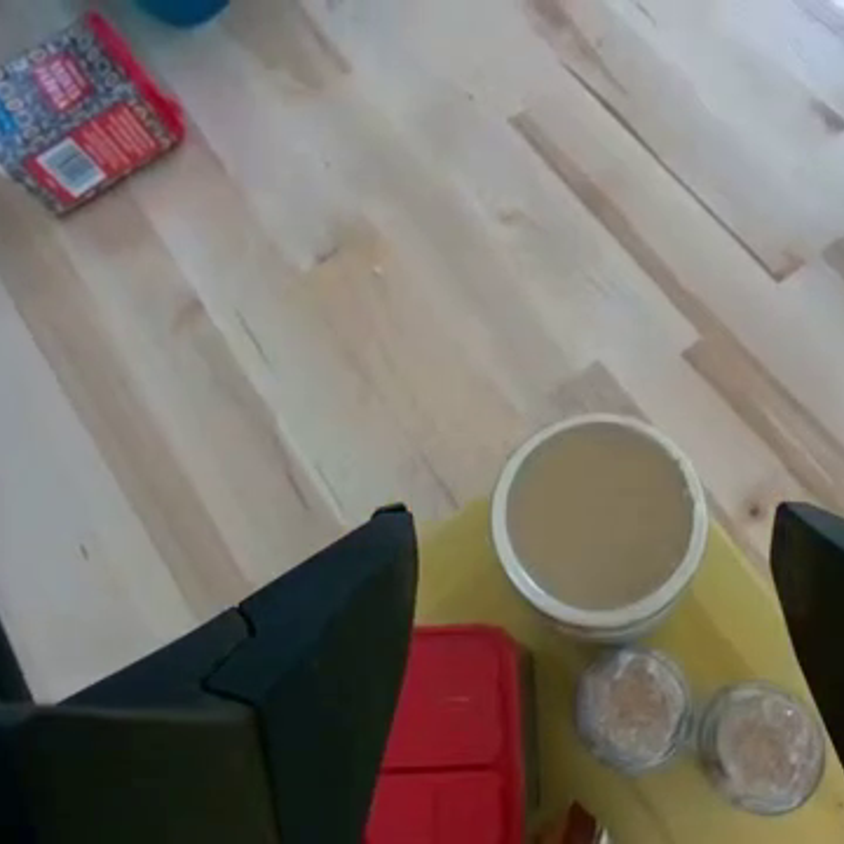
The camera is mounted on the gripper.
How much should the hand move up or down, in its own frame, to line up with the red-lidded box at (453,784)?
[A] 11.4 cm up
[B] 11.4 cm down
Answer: [B] 11.4 cm down
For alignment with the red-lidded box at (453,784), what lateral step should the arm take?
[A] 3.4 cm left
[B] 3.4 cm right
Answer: [A] 3.4 cm left
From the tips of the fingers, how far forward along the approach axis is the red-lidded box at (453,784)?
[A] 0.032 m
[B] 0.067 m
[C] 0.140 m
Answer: [B] 0.067 m
